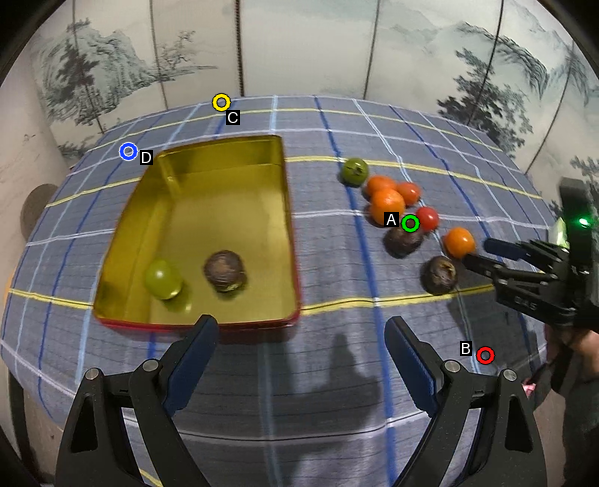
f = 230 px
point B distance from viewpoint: 16 centimeters
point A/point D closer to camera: point A
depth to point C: 47 centimeters
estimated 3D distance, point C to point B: 71 centimeters
